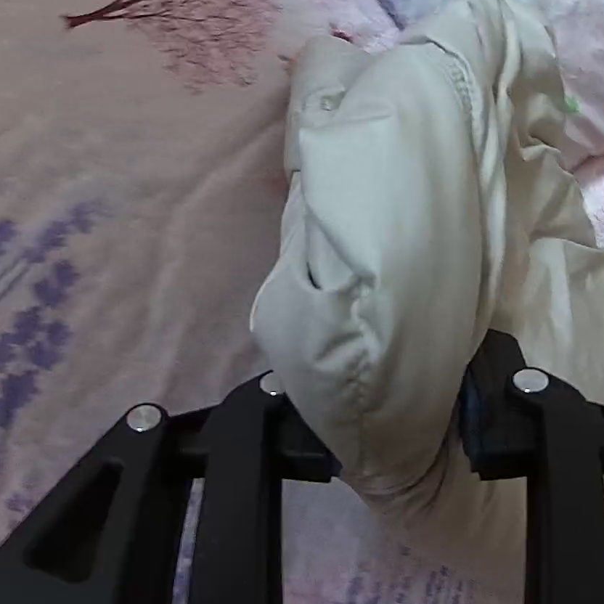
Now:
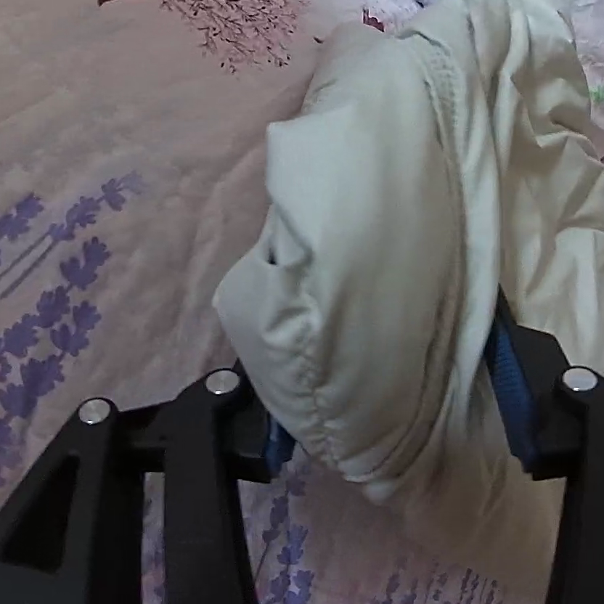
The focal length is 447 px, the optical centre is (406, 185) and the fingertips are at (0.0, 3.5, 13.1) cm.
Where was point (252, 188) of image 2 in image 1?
[214, 208]
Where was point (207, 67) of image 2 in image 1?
[172, 89]
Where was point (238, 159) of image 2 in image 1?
[200, 179]
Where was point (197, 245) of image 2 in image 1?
[161, 264]
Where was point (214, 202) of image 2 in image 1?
[178, 222]
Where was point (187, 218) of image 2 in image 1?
[150, 238]
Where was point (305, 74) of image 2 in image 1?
[271, 92]
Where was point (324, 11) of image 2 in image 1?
[292, 27]
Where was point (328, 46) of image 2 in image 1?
[303, 61]
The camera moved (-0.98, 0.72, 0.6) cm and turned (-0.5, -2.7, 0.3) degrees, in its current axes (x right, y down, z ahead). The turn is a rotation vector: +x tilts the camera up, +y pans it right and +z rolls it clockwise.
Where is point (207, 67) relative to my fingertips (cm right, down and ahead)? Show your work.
Same point in image 1: (172, 89)
Lens distortion: large, but it mostly cancels out here
Without the rotation = (172, 89) rotated by (0.5, 2.7, -0.3) degrees = (197, 88)
Parallax in y = 88 - 67 = 21 px
Pixels from centre = 88 - 185 = -97 px
Depth = (focal length * move down - pixels from centre * move ahead) / parallax = (447 * 0.72 - (-97) * 0.6) / 21 = (321.84 - (-58.2)) / 21 = 380.04 / 21 = 18.1 cm
Right of the camera ≈ -8.9 cm
Down from the camera ≈ -5.3 cm
From the fingertips = (right, down, depth) - fingertips = (-8.9, -5.3, 18.1) - (0.0, 3.5, 13.1) = (-8.9, -8.8, 5.0) cm
Would closing now pinch that exact spot? no
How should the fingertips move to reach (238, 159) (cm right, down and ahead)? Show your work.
Same point in image 1: (200, 179)
Lens distortion: too large to triangulate
Depth by eye ≈ 17.2 cm
Right of the camera ≈ -6.8 cm
Down from the camera ≈ -1.1 cm
From the fingertips = (right, down, depth) - fingertips = (-6.8, -1.1, 17.2) - (0.0, 3.5, 13.1) = (-6.8, -4.6, 4.1) cm
Would closing now pinch that exact spot? no
